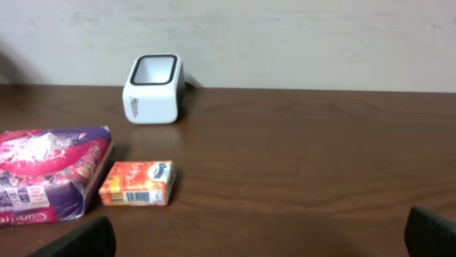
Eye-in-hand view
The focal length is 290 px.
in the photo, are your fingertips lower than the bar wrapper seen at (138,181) Yes.
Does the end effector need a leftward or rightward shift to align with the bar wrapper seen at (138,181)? It's left for the bar wrapper seen at (138,181).
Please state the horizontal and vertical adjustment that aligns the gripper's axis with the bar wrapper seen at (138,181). Shift 0.127 m to the left and 0.108 m down.
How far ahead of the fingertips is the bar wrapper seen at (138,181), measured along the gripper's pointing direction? Close to 0.192 m.
